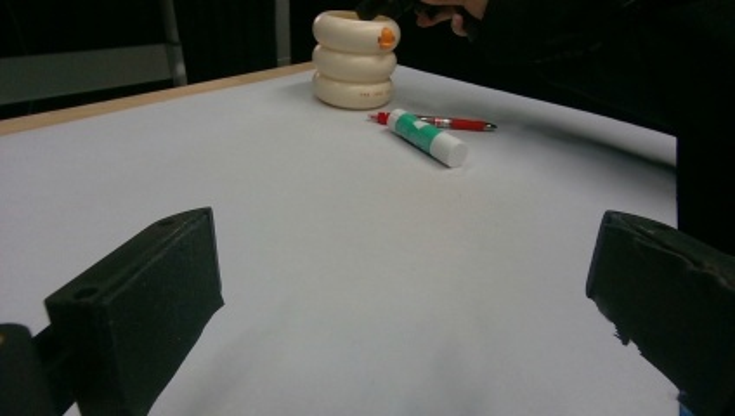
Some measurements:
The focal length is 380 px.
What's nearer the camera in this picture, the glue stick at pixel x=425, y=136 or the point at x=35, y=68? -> glue stick at pixel x=425, y=136
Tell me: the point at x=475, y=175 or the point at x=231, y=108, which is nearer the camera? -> point at x=475, y=175
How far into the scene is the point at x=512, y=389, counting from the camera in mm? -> 171
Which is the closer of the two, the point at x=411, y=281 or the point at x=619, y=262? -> point at x=619, y=262
